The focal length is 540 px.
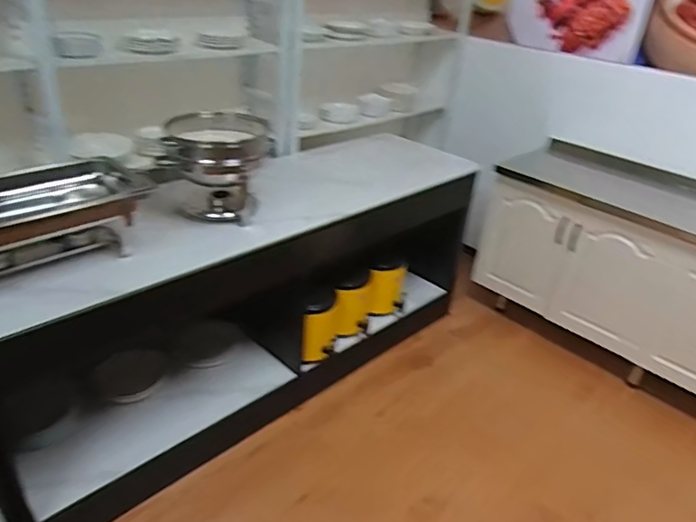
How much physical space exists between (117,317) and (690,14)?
2.503 metres

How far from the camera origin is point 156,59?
66.99 inches

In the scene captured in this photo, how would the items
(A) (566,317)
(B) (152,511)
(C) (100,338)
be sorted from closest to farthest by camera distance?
(C) (100,338) < (B) (152,511) < (A) (566,317)

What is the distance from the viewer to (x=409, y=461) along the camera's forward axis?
6.177 ft

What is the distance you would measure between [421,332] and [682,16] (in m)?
1.767

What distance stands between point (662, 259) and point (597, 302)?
317 millimetres

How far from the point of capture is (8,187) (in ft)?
4.428

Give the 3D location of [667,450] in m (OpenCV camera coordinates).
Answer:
(1.300, 0.770, 2.214)

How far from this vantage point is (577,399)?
2.398 meters

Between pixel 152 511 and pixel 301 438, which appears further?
pixel 301 438

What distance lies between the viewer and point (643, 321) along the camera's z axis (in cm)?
227.7

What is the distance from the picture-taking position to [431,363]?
239.8 cm

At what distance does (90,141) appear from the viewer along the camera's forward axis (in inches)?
68.41

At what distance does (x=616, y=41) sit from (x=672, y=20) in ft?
0.758

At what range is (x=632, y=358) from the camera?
2305 millimetres

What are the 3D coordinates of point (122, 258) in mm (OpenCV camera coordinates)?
(-606, -6, 1434)

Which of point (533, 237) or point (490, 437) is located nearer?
point (490, 437)

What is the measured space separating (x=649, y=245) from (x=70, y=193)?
82.86 inches

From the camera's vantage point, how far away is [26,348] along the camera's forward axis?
1.193 meters

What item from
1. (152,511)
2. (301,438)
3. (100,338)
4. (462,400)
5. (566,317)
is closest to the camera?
(100,338)

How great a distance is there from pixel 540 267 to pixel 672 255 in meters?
0.524

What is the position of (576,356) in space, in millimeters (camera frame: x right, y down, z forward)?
(1055, 441, 2508)

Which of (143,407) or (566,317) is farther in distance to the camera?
(566,317)
